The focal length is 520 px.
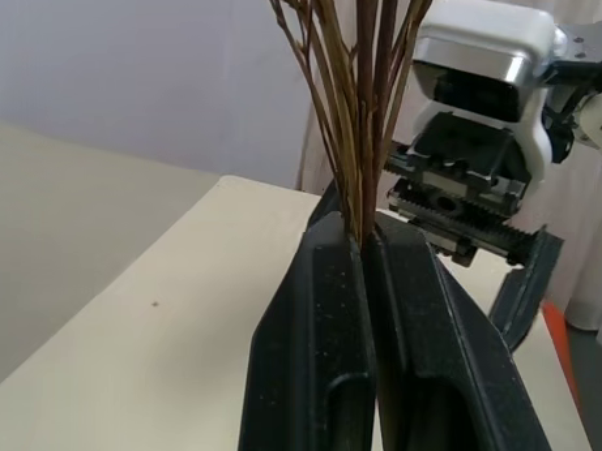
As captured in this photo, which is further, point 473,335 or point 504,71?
point 504,71

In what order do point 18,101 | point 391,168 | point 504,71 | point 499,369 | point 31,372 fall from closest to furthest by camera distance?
1. point 499,369
2. point 504,71
3. point 391,168
4. point 31,372
5. point 18,101

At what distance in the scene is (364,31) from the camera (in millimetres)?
76

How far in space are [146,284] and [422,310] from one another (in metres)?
0.423

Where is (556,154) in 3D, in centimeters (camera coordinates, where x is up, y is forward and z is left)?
(3.6, 25.6, -13.0)

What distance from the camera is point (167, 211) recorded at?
0.594 m

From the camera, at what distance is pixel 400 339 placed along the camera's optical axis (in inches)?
2.56

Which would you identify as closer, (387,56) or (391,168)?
(387,56)

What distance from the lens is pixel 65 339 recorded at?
383mm

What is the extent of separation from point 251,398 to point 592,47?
0.864 ft

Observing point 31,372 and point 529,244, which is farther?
point 31,372

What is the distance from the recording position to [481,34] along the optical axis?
17.8cm

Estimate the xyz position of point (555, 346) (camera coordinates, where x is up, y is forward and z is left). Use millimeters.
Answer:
(-104, 446, -220)

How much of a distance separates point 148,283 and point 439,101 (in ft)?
1.081

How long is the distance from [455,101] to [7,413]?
0.316 meters

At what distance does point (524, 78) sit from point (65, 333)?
14.09 inches

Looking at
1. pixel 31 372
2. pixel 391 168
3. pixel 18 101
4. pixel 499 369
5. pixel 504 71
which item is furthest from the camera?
pixel 18 101

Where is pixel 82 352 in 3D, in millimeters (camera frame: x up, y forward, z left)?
(-92, 375, 157)

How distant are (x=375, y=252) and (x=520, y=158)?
0.171m

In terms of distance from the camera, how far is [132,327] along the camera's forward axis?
0.406m

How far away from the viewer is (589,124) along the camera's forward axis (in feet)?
0.862

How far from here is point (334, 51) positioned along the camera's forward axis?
7.9cm

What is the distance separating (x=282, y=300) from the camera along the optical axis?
72 millimetres
